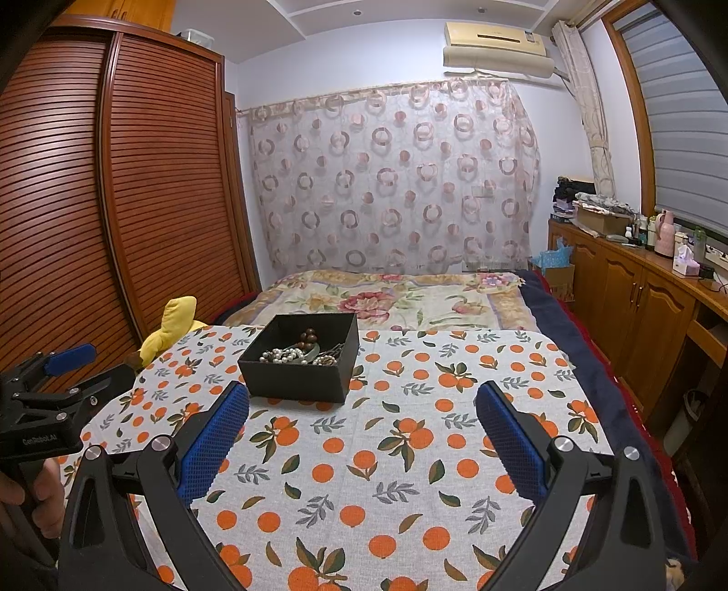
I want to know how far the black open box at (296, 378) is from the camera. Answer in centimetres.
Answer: 30.7 cm
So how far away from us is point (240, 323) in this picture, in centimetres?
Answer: 106.8 cm
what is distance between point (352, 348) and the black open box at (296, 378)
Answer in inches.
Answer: 3.6 in
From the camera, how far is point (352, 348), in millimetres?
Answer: 368 mm
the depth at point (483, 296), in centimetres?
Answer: 120.2 cm
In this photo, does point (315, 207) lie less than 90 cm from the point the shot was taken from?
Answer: no
